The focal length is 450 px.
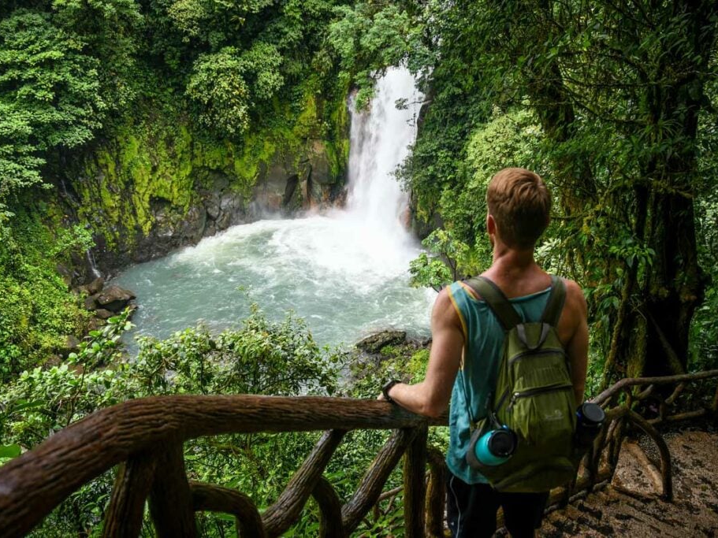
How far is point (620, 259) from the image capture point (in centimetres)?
441

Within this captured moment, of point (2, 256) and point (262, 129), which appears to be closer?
point (2, 256)

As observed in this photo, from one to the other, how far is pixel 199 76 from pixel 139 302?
7519mm

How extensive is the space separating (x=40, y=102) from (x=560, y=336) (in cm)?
1375

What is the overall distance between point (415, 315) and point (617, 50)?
902 centimetres

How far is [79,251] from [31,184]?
2340 millimetres

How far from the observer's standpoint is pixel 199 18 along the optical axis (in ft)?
46.4

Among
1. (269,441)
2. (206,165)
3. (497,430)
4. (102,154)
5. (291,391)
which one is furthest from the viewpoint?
(206,165)

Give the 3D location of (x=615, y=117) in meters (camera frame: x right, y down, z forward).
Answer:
(2.13, -1.26, 3.85)

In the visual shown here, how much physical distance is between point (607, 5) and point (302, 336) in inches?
172

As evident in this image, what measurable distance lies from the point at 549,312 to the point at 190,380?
4.11 meters

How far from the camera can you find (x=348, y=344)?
10794 mm

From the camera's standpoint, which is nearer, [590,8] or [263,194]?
[590,8]

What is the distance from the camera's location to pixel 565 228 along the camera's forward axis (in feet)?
13.4

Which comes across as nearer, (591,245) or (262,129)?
(591,245)

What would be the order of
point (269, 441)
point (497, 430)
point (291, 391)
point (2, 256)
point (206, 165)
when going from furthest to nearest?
point (206, 165), point (2, 256), point (291, 391), point (269, 441), point (497, 430)

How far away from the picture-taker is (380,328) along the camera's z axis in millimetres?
11445

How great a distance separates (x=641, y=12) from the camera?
3.25 m

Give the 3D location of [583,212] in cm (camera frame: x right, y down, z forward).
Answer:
(199, -50, 410)

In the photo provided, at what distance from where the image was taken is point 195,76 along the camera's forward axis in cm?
1477

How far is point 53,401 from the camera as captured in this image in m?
3.99

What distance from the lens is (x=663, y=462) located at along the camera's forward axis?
3213 mm

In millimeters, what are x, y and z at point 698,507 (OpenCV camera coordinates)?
(2345, 1652, 3218)
